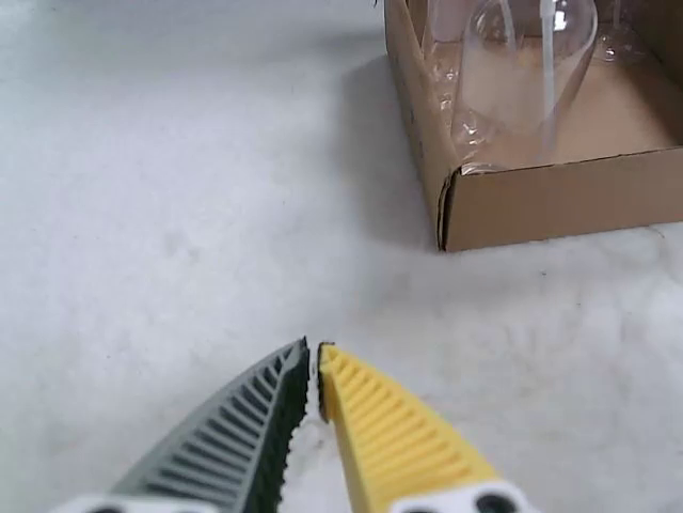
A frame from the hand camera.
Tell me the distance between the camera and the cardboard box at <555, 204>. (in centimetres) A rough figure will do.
Approximately 19 cm.
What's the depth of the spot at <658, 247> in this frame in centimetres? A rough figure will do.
Approximately 21 cm.
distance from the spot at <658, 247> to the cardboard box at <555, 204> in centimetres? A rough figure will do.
Approximately 6 cm.
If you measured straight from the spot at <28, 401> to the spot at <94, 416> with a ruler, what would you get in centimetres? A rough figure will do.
Approximately 3 cm.
